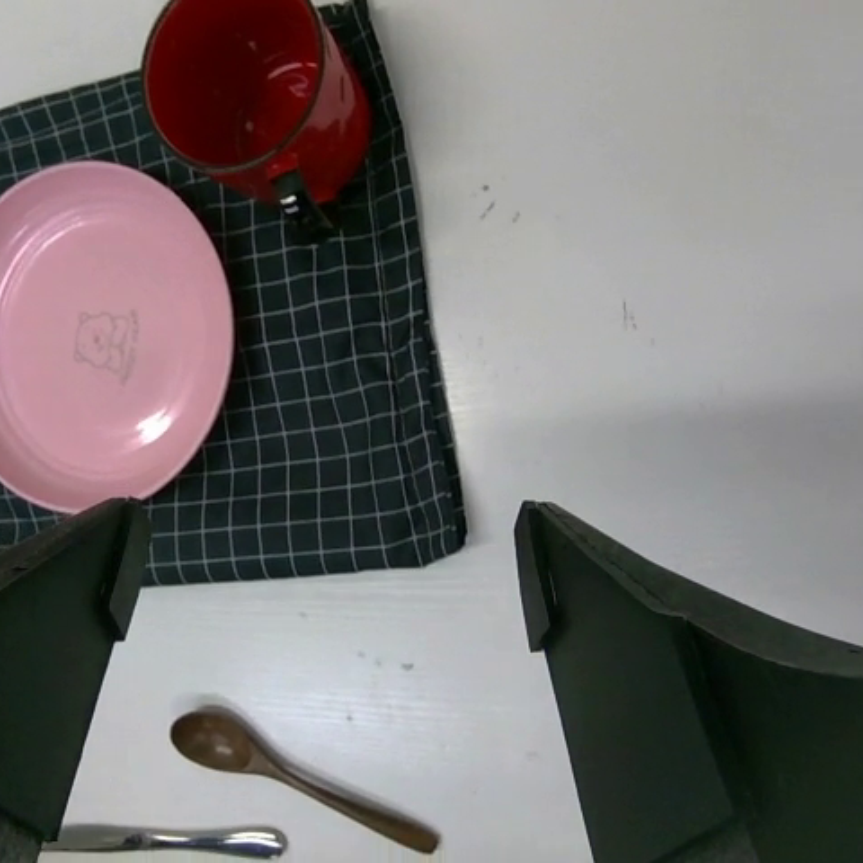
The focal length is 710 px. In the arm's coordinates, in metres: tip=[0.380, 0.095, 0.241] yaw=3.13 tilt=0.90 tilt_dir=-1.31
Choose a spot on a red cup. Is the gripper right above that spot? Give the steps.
Red cup: at (254, 94)
Going straight down, the gripper lands at: (486, 456)
Offset right in the image ≈ -0.120 m
Offset up in the image ≈ 0.191 m
Image right, in the arm's axes = (cos(yaw), sin(yaw)) = (cos(3.13), sin(3.13)) = (-1.000, 0.012)
Image up, in the arm's axes = (-sin(yaw), cos(yaw)) = (-0.012, -1.000)
Move = offset right × image right + offset up × image up = -0.120 × (-1.000, 0.012) + 0.191 × (-0.012, -1.000) = (0.118, -0.192) m
New position = tip + move = (0.380, 0.095) + (0.118, -0.192) = (0.498, -0.097) m
Distance to move = √(0.118² + (-0.192)²) = 0.225 m
Lined up (within 0.02 m)? 0.225 ≥ 0.02, so no
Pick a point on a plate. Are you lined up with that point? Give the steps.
Plate: at (85, 324)
Going straight down, the gripper lands at: (486, 456)
Offset right in the image ≈ -0.237 m
Offset up in the image ≈ 0.073 m
Image right, in the arm's axes = (cos(yaw), sin(yaw)) = (cos(3.13), sin(3.13)) = (-1.000, 0.012)
Image up, in the arm's axes = (-sin(yaw), cos(yaw)) = (-0.012, -1.000)
Move = offset right × image right + offset up × image up = -0.237 × (-1.000, 0.012) + 0.073 × (-0.012, -1.000) = (0.236, -0.076) m
New position = tip + move = (0.380, 0.095) + (0.236, -0.076) = (0.616, 0.019) m
Distance to move = √(0.236² + (-0.076)²) = 0.248 m
Lined up (within 0.02 m)? 0.248 ≥ 0.02, so no
